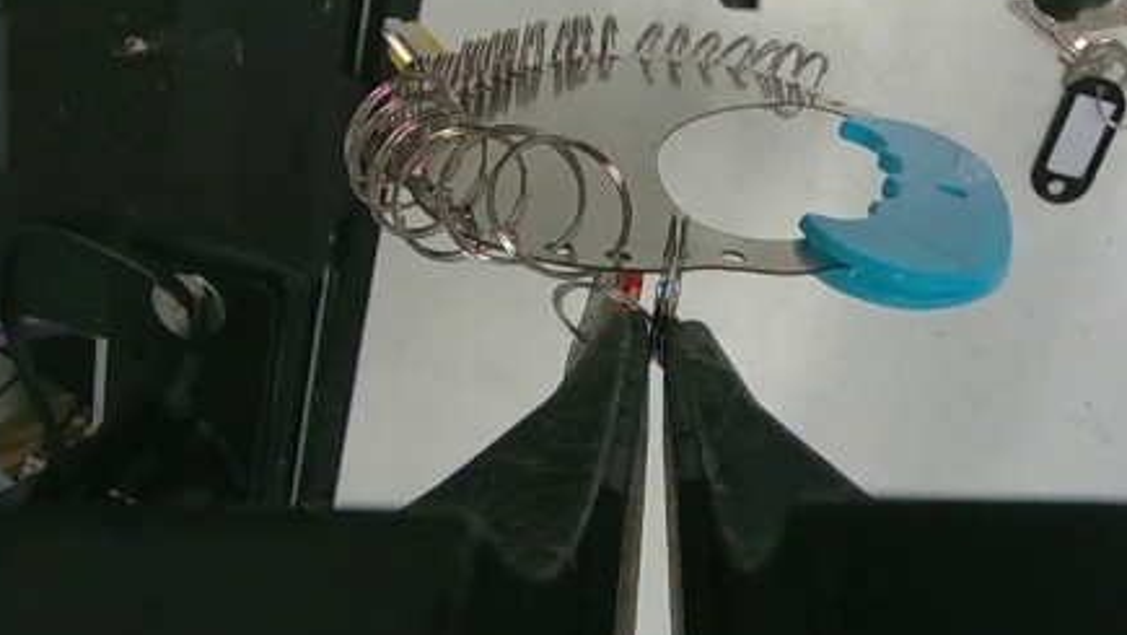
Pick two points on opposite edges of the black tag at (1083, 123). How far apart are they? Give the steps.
Actual span ≈ 4.8 cm
Edges: (1049, 201), (1104, 78)
Apparent span = sqrt((1104 - 1049)^2 + (201 - 78)^2) = 135 px
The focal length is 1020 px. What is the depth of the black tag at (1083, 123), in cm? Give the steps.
Depth = focal length * actual span / apparent span = 1020 * 4.8 / 135 = 36.3 cm
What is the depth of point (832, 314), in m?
0.401
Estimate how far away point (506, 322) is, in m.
0.415
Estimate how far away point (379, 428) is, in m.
0.441
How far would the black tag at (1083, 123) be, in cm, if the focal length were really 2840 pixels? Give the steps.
Depth = focal length * actual span / apparent span = 2840 * 4.8 / 135 = 101.0 cm
